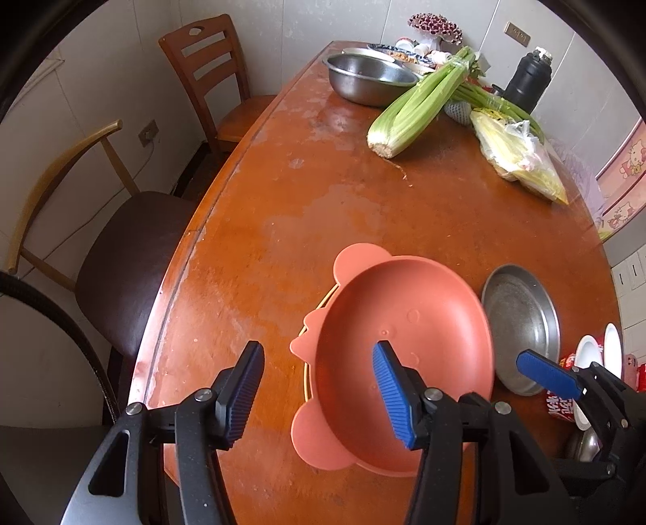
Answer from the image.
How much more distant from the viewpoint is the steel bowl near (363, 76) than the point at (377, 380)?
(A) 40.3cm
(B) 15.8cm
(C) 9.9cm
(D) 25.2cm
(B) 15.8cm
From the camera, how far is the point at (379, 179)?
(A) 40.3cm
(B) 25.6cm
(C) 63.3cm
(B) 25.6cm
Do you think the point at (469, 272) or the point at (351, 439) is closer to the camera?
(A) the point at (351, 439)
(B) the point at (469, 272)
(A) the point at (351, 439)
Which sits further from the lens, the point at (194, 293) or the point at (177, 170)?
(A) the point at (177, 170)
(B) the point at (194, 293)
(A) the point at (177, 170)
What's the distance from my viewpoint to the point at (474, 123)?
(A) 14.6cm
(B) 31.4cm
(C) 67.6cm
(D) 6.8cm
(B) 31.4cm
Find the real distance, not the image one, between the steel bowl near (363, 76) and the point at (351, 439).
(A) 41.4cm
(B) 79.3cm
(A) 41.4cm
